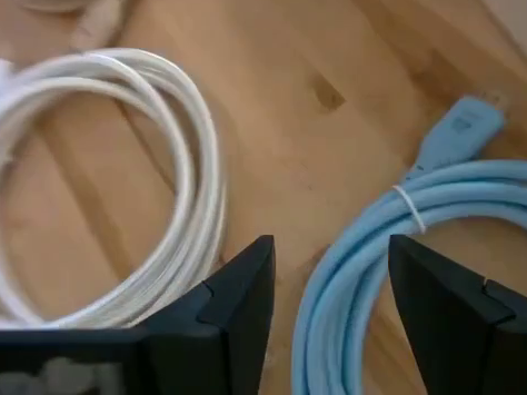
range to the blue coil located at (475,235) from gripper tips: 3 inches
